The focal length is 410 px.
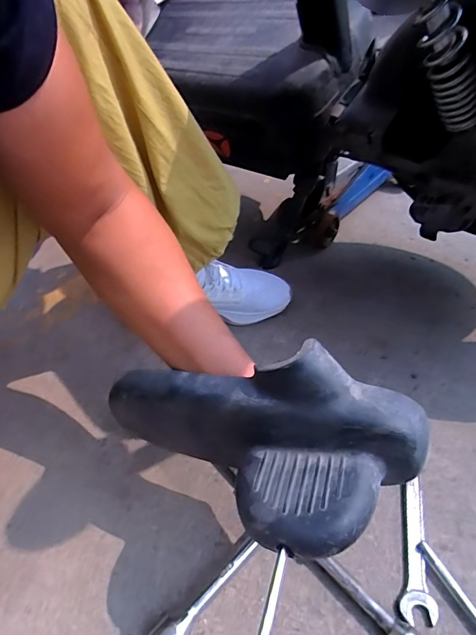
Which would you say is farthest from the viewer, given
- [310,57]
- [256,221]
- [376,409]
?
[256,221]

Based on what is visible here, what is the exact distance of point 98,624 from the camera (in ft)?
1.307

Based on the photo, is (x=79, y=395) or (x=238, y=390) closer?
(x=238, y=390)

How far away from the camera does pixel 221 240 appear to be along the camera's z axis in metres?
0.479

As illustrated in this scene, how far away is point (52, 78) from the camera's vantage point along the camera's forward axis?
0.742 feet

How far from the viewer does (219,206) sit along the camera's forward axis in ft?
1.533

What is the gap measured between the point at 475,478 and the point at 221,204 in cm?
43.8

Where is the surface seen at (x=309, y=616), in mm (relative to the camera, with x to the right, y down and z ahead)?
(70, 294, 399)

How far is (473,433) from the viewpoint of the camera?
0.518 m

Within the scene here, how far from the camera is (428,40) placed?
40.9cm

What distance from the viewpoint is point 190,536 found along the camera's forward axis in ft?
1.484

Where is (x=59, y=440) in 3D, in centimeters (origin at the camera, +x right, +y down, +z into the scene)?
(-23.5, 16.1, 53.3)

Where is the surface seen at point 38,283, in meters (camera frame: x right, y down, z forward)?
(-0.357, -0.060, 0.728)

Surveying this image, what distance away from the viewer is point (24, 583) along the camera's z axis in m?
0.427

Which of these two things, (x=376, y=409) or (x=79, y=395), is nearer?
(x=376, y=409)

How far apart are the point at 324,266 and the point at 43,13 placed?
24.09 inches

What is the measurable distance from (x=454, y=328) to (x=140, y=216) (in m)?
0.513

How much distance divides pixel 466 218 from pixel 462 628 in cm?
44.1

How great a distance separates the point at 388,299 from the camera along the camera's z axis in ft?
2.264

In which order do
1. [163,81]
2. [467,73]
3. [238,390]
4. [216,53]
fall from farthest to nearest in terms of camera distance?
[216,53]
[467,73]
[163,81]
[238,390]

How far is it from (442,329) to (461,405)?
0.132 m

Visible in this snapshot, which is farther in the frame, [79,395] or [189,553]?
[79,395]

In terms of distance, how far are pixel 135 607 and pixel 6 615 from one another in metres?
0.129
